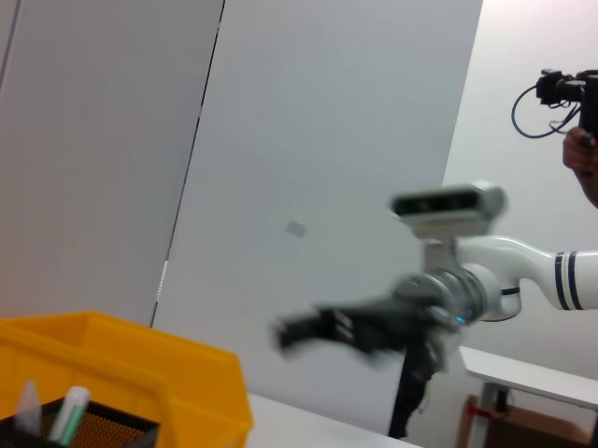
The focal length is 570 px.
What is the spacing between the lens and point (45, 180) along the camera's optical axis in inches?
23.14

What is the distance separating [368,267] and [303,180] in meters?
0.163

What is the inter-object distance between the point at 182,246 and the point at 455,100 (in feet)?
1.522

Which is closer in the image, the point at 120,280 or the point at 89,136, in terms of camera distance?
the point at 89,136

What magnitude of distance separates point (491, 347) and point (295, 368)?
1.817 metres

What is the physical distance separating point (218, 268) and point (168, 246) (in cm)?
8.5

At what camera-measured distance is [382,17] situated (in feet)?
2.774

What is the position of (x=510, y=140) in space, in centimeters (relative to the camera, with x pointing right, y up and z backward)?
(93.4, 37.0, -246.0)

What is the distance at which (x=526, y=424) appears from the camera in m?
2.033

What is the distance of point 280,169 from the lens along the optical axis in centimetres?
86.7

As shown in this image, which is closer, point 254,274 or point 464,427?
point 254,274

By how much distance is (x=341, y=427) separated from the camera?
77.9cm

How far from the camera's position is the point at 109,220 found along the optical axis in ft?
2.351

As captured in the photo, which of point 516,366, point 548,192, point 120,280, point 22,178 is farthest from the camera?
point 548,192

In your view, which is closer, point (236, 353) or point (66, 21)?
point (66, 21)

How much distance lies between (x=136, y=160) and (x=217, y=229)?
0.183m

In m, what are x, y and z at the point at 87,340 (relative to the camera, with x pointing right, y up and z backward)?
(-0.216, -0.120, -0.605)

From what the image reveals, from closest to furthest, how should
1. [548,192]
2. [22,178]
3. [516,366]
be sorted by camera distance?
[22,178]
[516,366]
[548,192]

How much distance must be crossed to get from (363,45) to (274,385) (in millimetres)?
526

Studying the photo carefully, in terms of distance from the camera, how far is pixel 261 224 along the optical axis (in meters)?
0.870

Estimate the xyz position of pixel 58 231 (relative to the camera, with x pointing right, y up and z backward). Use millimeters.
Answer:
(-256, -6, -627)

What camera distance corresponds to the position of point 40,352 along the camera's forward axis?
48.1 centimetres

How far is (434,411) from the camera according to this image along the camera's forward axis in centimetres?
247.5
